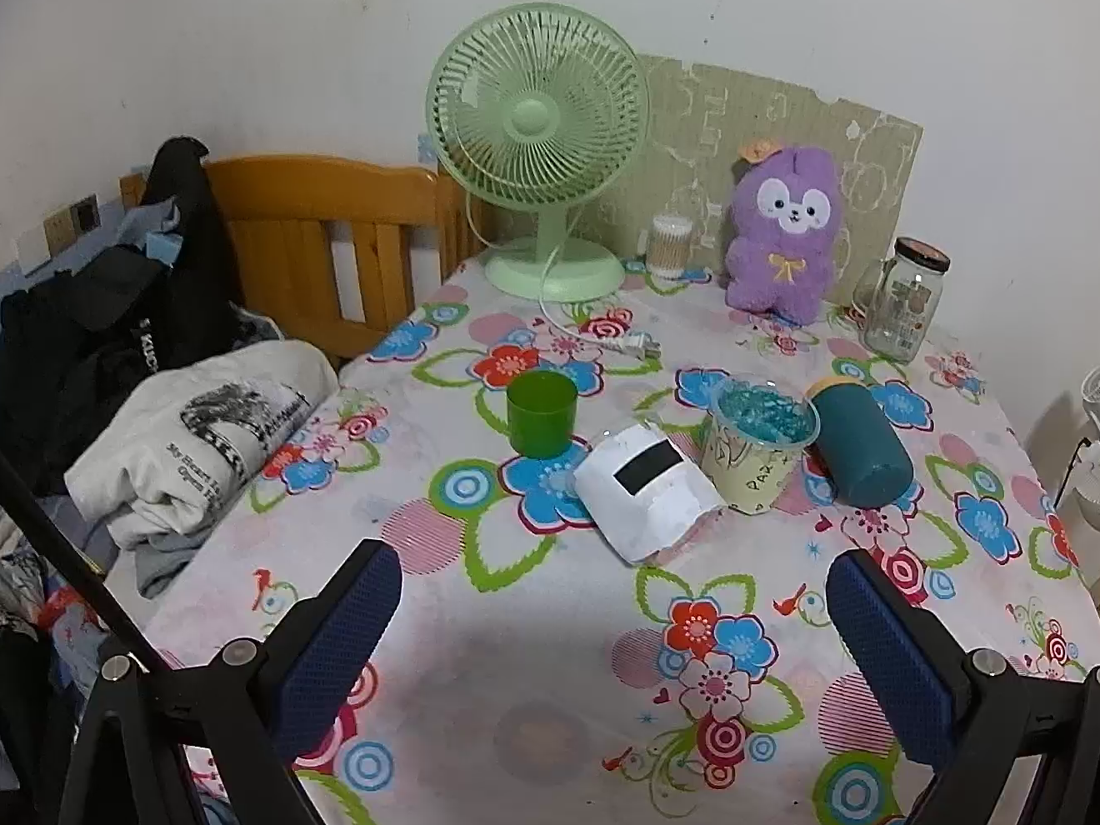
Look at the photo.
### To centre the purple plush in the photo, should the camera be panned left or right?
right

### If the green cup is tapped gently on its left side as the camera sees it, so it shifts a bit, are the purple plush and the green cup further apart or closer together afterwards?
closer together

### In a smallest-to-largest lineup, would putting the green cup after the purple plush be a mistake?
yes

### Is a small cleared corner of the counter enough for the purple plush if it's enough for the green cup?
no

